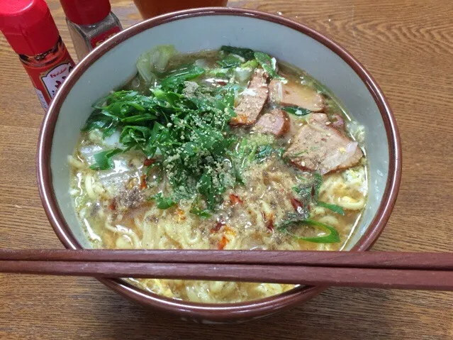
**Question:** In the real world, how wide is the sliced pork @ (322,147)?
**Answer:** It measures about 3.9cm.

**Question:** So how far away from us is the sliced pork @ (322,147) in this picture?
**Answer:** It's 34.9cm away.

